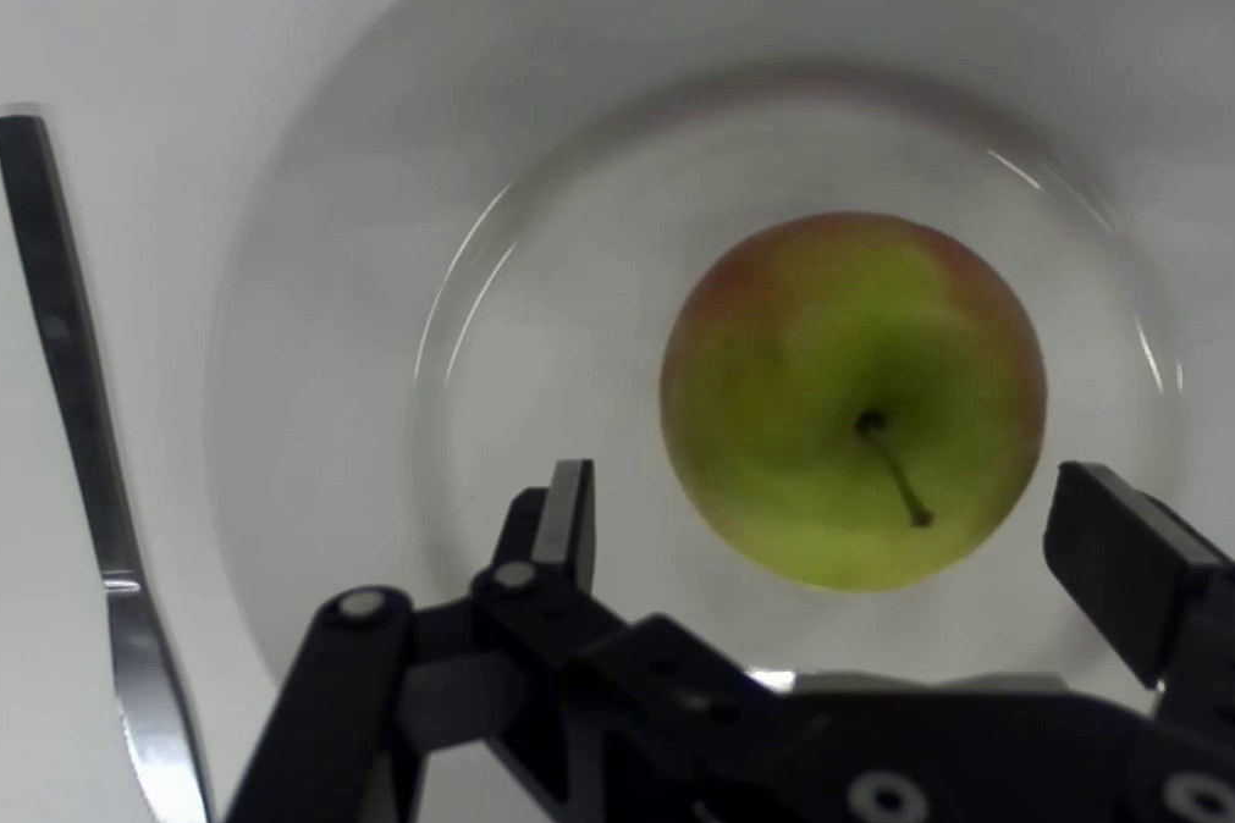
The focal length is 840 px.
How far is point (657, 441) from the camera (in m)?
0.197
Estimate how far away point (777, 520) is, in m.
0.139
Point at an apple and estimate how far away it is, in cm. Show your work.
Position in the image: (855, 390)
Edges: (660, 402), (1045, 402)
Span in pixels = 1045 - 660 = 385 px
True span: about 6.4 cm
Depth = focal length * true span / span in pixels = 840 * 6.4 / 385 = 14.0 cm
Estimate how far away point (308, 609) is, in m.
0.191
